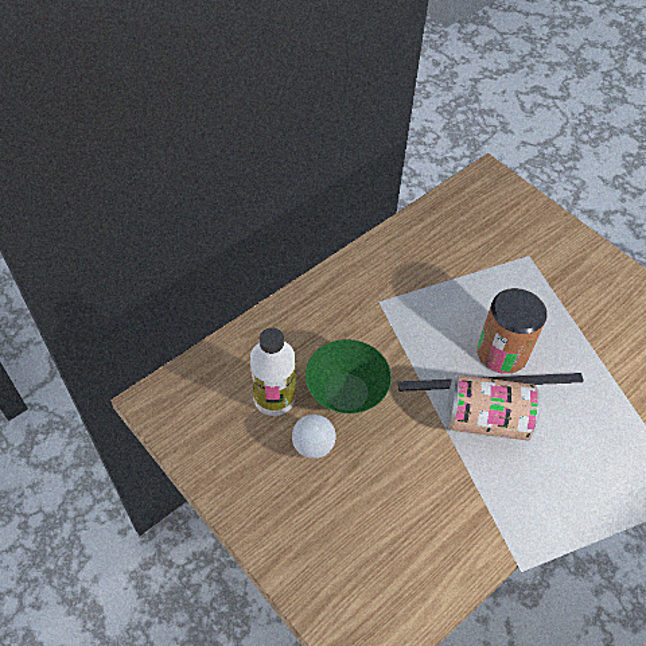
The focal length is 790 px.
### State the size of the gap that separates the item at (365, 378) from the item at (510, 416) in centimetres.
8 cm

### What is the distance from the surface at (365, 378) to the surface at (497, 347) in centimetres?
18 cm

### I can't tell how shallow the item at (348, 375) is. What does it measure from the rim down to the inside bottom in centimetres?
4 cm

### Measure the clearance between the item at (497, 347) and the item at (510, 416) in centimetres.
4 cm

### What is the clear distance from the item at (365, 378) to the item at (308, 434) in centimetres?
1 cm

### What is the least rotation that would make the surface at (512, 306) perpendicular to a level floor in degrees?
90 deg

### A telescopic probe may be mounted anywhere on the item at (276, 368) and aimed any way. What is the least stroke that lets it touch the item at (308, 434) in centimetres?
3 cm

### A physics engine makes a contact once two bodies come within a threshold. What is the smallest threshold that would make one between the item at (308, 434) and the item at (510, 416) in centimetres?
15 cm

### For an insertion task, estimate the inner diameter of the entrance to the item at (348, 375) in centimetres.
11 cm

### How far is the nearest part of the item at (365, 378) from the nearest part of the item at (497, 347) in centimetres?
14 cm

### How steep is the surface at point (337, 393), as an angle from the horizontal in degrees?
0 deg

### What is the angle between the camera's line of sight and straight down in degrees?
35 deg

